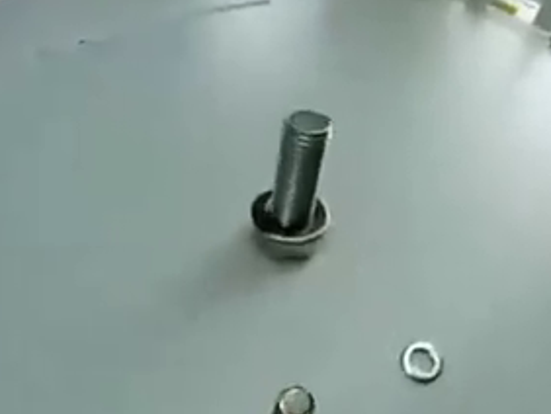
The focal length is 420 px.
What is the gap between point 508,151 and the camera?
310 mm

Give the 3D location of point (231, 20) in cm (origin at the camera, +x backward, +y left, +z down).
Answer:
(-45.3, 5.3, -22.4)

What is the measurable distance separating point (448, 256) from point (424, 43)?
0.377 m

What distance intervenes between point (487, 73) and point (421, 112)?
0.209 m

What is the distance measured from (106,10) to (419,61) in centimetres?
40.4

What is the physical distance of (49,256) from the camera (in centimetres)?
18.6

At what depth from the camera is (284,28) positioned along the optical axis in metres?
0.443

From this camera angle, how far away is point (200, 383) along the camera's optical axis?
0.147 m

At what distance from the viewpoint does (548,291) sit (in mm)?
200

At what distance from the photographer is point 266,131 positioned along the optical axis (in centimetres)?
27.6

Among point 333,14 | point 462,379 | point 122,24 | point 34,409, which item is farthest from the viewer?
point 333,14

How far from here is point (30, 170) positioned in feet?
0.772

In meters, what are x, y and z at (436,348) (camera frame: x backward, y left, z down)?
(-0.167, -0.072, 0.061)

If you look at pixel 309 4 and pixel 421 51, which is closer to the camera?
pixel 421 51

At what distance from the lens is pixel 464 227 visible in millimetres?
229

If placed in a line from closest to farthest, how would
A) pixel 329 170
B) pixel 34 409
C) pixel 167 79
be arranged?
pixel 34 409 → pixel 329 170 → pixel 167 79

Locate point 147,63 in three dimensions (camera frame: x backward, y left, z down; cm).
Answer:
(-35.1, 11.5, -13.6)

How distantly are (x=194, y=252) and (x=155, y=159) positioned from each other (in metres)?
0.080

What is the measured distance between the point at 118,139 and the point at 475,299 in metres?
0.235

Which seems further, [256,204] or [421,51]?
[421,51]

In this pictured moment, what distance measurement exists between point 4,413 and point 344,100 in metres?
0.303

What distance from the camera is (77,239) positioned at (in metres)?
0.195
